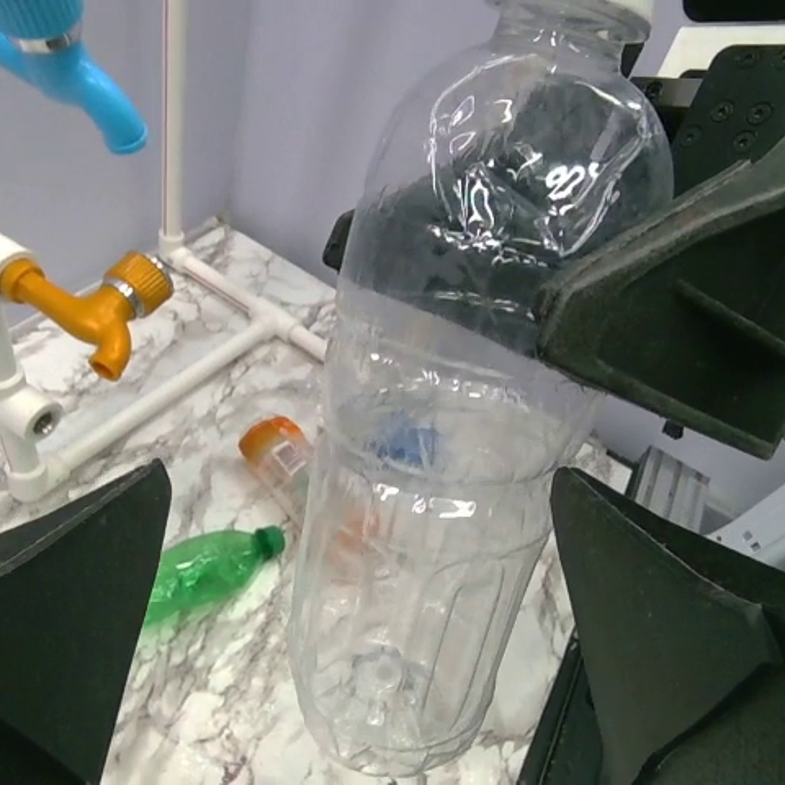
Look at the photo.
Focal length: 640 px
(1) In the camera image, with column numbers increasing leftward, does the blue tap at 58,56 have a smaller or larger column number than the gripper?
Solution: larger
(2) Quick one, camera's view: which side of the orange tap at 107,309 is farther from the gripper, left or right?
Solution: left
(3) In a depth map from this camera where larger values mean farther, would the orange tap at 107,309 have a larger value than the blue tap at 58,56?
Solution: yes
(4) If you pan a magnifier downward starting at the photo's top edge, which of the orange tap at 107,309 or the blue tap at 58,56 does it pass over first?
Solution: the blue tap
